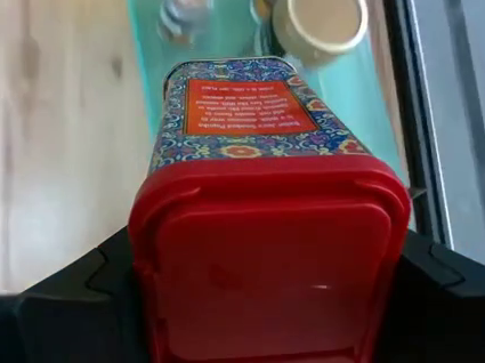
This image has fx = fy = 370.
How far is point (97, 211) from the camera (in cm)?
28.9
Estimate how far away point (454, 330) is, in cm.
6.0
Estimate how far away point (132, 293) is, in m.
0.067
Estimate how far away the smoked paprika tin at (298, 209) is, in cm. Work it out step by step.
True size ≈ 4.8 cm
Endpoints: (132, 209), (410, 209)
Size in pixels = 410 - 132 = 278 px
Distance = focal length * true size / size in pixels = 370 * 4.8 / 278 = 6.4 cm
